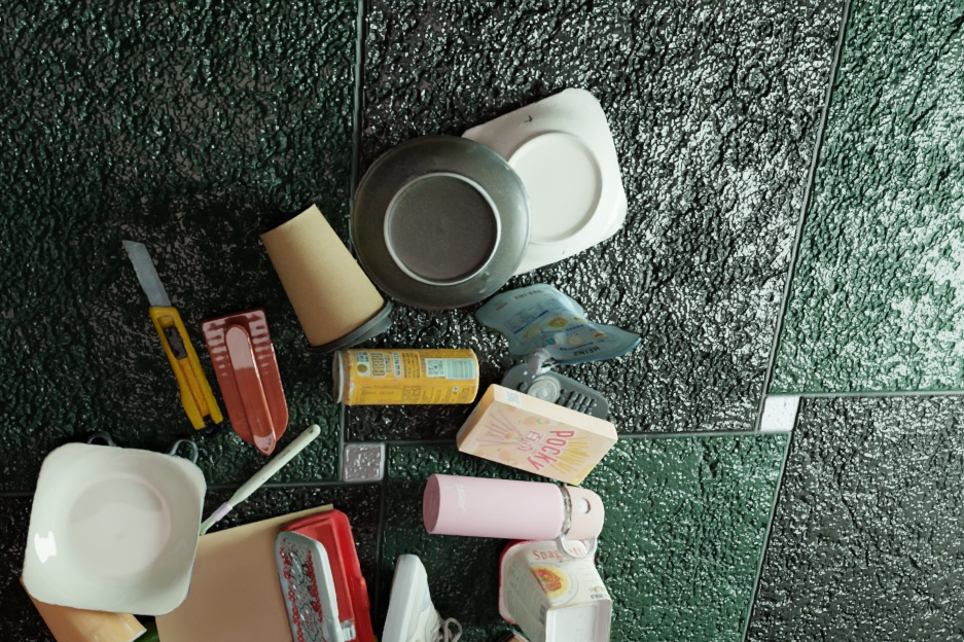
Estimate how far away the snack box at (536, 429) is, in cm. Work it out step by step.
Edge pixels: (469, 415), (601, 458)
True size across the line of sight ~ 15.3 cm
Size in the image = sqrt((601 - 469)**2 + (458 - 415)**2) = 139 px
Focal length ~ 940 px
Depth = focal length * true size / size in the image = 940 * 15.3 / 139 = 103.5 cm
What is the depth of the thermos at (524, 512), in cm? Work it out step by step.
Edge pixels: (422, 502), (604, 517)
True size across the line of sight ~ 20.4 cm
Size in the image = sqrt((604 - 422)**2 + (517 - 502)**2) = 183 px
Depth = focal length * true size / size in the image = 940 * 20.4 / 183 = 104.8 cm
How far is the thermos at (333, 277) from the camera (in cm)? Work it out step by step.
Edge pixels: (288, 219), (360, 343)
True size across the line of sight ~ 13.8 cm
Size in the image = sqrt((360 - 288)**2 + (343 - 219)**2) = 143 px
Depth = focal length * true size / size in the image = 940 * 13.8 / 143 = 90.7 cm
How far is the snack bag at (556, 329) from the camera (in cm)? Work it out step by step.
Edge pixels: (475, 313), (639, 340)
True size across the line of sight ~ 16.1 cm
Size in the image = sqrt((639 - 475)**2 + (340 - 313)**2) = 166 px
Depth = focal length * true size / size in the image = 940 * 16.1 / 166 = 91.2 cm
